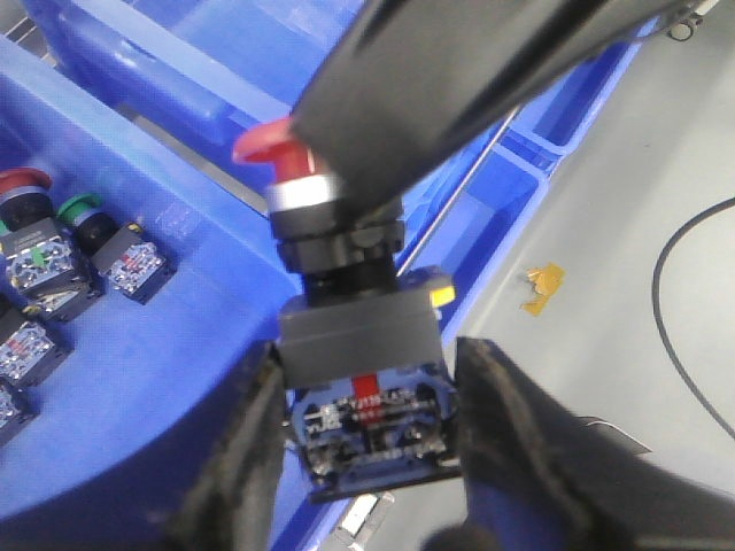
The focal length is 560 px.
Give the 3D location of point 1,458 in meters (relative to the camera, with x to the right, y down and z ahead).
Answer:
(-0.231, 0.131, 0.356)

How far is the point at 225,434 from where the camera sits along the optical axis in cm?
8.5

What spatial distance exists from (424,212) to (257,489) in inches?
10.76

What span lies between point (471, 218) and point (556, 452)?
0.977 meters

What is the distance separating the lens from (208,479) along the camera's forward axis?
0.240ft

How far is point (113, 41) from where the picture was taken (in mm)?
294

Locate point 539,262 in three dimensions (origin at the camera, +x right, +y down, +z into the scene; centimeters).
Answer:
(38.7, 2.8, 127.8)

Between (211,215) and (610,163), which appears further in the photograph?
(610,163)

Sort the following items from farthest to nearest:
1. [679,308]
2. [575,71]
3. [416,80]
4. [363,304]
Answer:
1. [679,308]
2. [575,71]
3. [363,304]
4. [416,80]

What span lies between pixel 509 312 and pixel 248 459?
3.911 ft

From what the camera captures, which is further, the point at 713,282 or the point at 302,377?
the point at 713,282

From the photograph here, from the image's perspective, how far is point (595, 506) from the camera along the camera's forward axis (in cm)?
6.5

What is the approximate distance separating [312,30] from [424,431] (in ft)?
1.404

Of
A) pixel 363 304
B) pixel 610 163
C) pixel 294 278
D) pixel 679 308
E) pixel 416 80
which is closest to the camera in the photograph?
pixel 416 80

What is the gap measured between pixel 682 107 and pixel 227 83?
1.470 metres

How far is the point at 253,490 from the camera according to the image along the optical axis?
97mm

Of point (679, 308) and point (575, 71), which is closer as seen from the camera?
point (575, 71)

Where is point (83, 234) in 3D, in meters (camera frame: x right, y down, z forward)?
(-0.187, -0.010, 0.373)

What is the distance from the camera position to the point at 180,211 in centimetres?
27.0

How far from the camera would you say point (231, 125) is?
0.299 m

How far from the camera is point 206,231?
27.2 centimetres

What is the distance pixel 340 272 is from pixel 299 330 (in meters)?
0.015

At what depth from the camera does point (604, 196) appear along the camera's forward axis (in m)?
1.341
